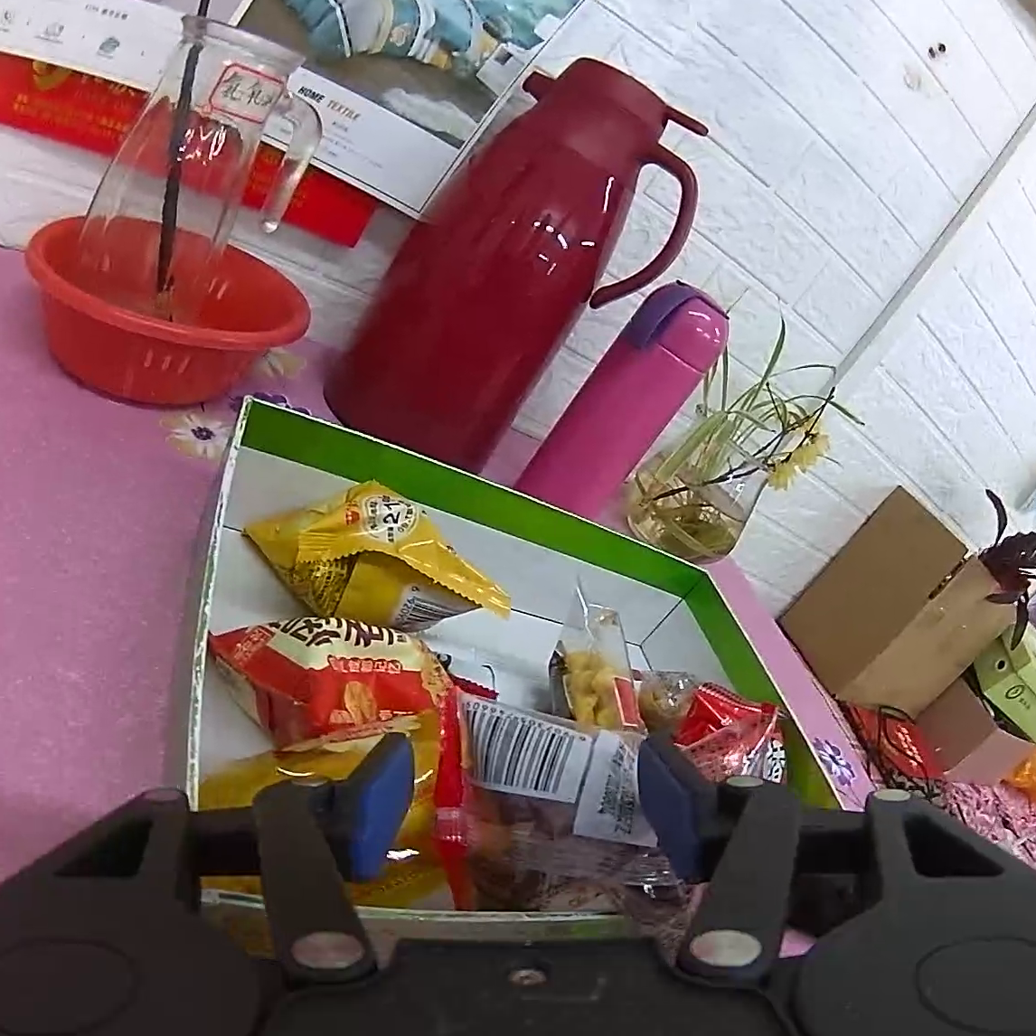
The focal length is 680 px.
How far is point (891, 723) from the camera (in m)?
0.80
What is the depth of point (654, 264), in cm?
38.5
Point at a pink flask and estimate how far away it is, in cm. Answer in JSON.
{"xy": [629, 400], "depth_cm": 41.9}
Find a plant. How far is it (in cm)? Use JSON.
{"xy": [701, 500], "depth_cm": 53.5}
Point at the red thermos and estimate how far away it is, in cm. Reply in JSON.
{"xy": [512, 274], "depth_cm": 38.4}
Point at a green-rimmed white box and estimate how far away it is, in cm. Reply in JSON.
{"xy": [417, 466], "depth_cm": 29.2}
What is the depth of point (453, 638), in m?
0.32
